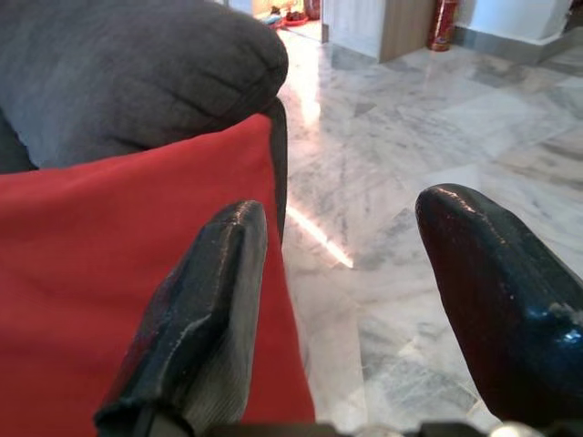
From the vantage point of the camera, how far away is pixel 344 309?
76.3cm

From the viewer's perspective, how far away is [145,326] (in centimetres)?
6.0

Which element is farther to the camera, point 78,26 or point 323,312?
point 323,312

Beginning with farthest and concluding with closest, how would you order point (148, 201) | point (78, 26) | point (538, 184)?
point (538, 184) > point (78, 26) > point (148, 201)

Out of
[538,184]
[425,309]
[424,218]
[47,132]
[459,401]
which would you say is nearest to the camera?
[424,218]

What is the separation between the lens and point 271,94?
36.8 centimetres

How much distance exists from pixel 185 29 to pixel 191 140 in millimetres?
123

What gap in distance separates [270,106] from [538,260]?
1.146 feet

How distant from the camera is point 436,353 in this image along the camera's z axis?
0.685 m

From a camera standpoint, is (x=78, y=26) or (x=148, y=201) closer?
(x=148, y=201)

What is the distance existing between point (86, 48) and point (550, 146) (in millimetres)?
1296

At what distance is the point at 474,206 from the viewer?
77 mm

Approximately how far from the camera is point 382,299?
2.555ft

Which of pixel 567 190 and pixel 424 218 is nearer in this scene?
pixel 424 218

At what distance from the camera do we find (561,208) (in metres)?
0.938

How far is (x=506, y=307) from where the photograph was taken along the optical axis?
0.203 ft

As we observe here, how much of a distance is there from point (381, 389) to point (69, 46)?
666mm

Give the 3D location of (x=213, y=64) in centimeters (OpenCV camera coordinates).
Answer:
(-6.8, -12.9, 31.9)

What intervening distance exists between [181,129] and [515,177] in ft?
3.377

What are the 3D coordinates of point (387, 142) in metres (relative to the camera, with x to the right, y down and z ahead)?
(0.312, -0.229, 1.200)

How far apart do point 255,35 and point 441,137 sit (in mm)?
1013

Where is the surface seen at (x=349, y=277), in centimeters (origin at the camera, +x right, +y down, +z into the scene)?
(12.8, 14.5, 82.1)

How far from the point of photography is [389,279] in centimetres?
81.1
